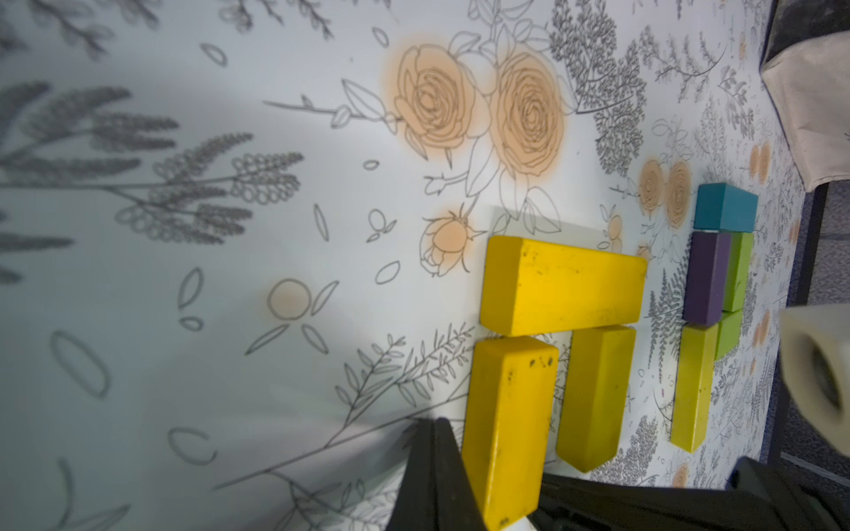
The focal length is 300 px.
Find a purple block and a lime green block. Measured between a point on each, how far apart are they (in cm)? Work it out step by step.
Purple block: at (709, 244), depth ≈ 20.3 cm
Lime green block: at (742, 238), depth ≈ 23.3 cm
Offset in the image plane ≈ 5.4 cm
Depth offset = 23.3 - 20.3 = 3.0 cm
Total distance = √(offset in the image plane² + depth offset²) = √(5.4² + 3.0²) = 6.2 cm
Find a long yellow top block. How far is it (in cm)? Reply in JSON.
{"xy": [553, 288], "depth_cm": 10.2}
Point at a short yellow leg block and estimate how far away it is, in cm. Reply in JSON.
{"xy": [515, 363], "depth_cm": 9.4}
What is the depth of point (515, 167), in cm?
10.7
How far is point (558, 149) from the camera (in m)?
0.119
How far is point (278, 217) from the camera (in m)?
0.067
